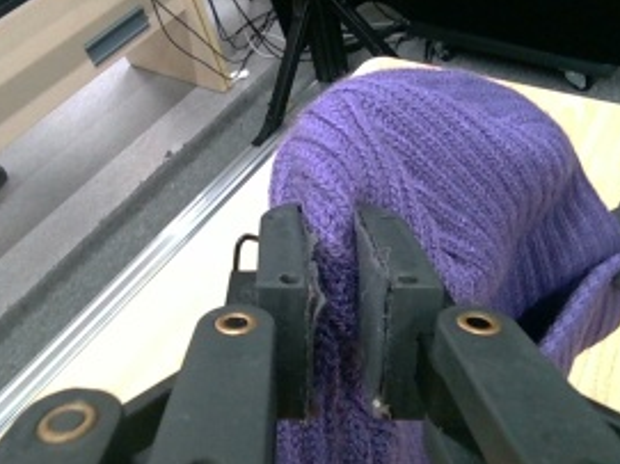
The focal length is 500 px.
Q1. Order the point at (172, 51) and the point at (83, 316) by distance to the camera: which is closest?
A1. The point at (83, 316)

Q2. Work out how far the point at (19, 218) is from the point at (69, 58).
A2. 1.8 ft

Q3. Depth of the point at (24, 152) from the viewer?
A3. 5.6 ft

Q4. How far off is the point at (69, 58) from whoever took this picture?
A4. 4.1 ft

